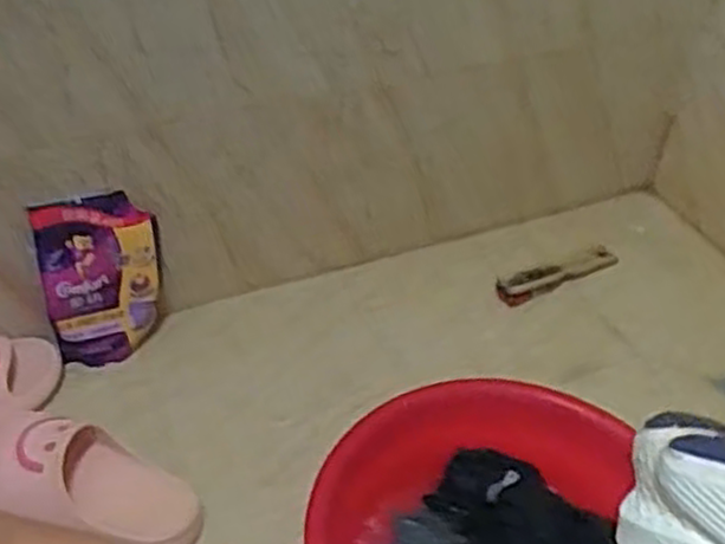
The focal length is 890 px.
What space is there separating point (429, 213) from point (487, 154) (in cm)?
11.9

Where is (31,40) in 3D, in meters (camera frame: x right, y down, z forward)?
(-0.329, -0.230, 0.897)

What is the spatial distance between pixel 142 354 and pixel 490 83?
1.888 ft

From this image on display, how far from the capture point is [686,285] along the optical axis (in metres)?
1.219

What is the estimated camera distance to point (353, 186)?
115.7 cm

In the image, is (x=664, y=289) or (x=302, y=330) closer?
(x=302, y=330)

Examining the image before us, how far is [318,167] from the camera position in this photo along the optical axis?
1.118m

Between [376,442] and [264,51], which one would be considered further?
[264,51]

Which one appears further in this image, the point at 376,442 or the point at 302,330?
the point at 302,330

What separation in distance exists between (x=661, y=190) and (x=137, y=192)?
74.8 cm

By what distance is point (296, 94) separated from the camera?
3.414ft

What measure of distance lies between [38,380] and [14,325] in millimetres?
71

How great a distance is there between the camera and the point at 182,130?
1.036 m

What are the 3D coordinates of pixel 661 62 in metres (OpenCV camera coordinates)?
(0.414, -0.291, 1.230)

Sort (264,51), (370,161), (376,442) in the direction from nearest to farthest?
1. (376,442)
2. (264,51)
3. (370,161)

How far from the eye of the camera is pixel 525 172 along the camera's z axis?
1292 mm

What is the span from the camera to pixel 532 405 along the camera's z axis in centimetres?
90.3

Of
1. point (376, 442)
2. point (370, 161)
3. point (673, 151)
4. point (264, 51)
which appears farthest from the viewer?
point (673, 151)

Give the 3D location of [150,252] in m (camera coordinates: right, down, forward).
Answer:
(-0.244, -0.022, 1.035)

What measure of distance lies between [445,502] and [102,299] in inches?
17.57

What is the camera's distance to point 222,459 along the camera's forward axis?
3.233ft

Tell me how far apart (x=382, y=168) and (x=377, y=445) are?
0.407 meters

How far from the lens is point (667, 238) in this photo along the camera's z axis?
4.209 feet
